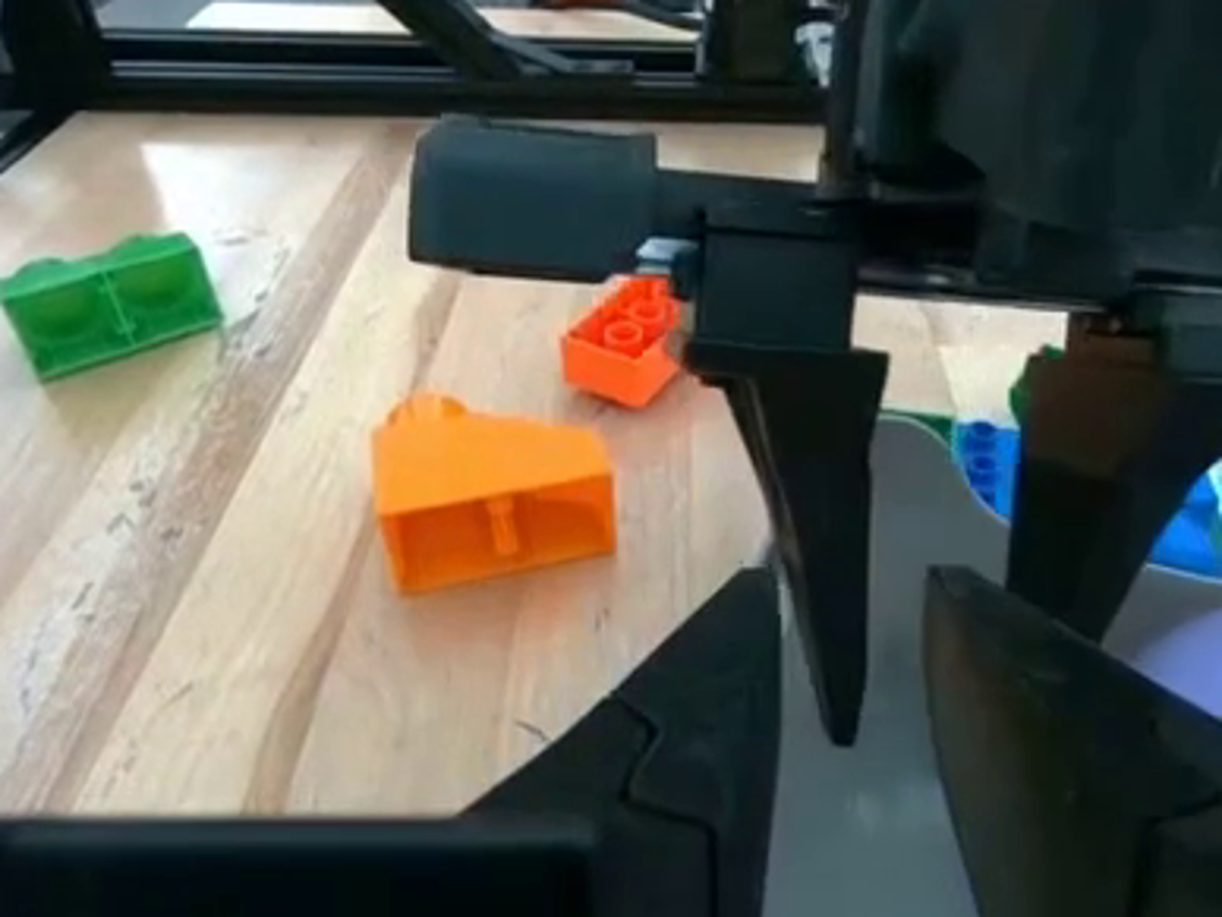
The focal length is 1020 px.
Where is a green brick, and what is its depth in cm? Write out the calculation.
Location: (102, 304)
Endpoints: (94, 257), (123, 353)
Span in the image = √((123 − 94)² + (353 − 257)²) = 100 px
Physical span ≈ 3.5 cm
Distance from the camera = focal length × physical span / span in the image = 1020 × 3.5 / 100 = 35.7 cm
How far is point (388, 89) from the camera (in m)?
0.529
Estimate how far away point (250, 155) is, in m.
0.496
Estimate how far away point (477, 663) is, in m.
0.266
